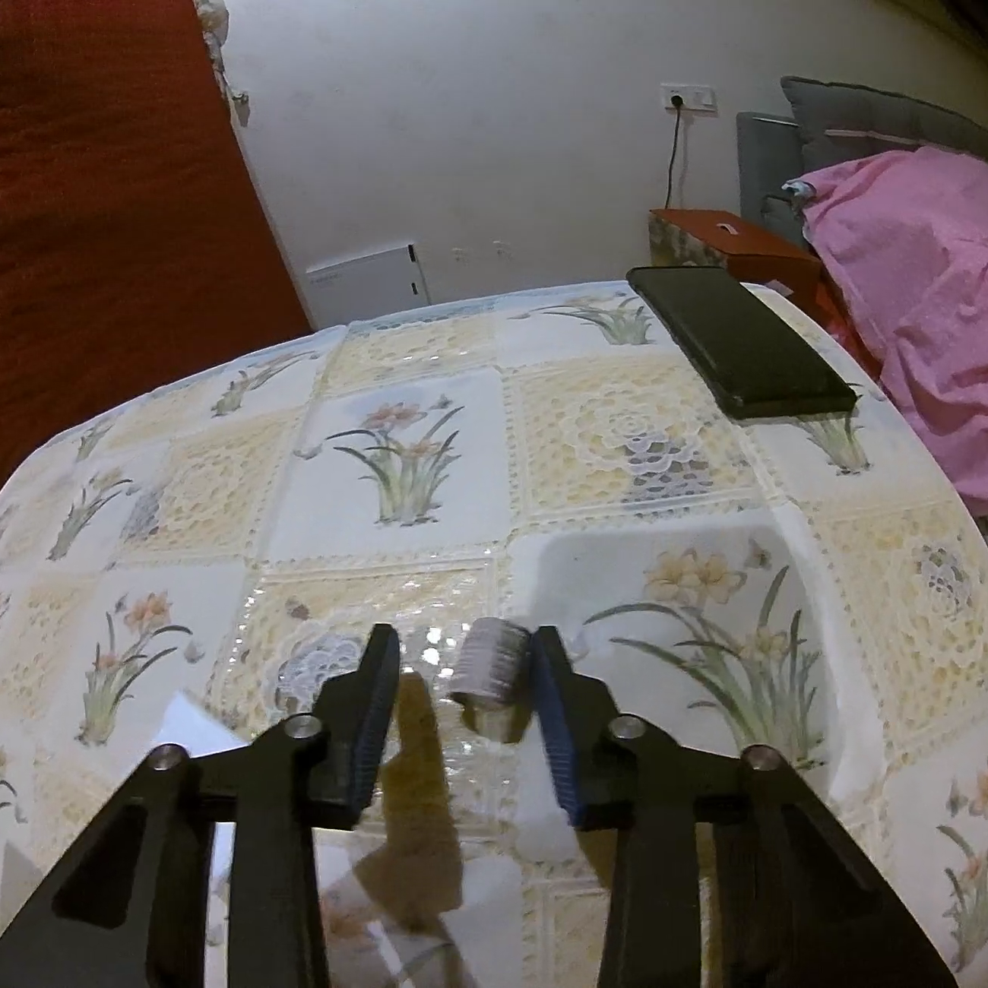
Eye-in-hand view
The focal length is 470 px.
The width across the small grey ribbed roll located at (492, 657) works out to 1.6 centimetres.
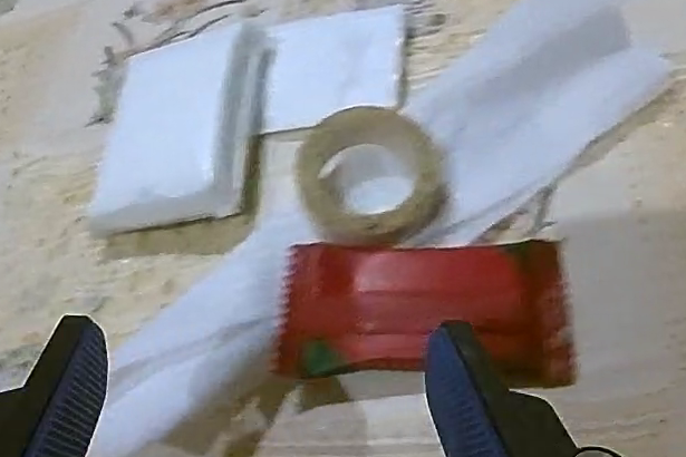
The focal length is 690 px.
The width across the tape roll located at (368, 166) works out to 3.9 centimetres.
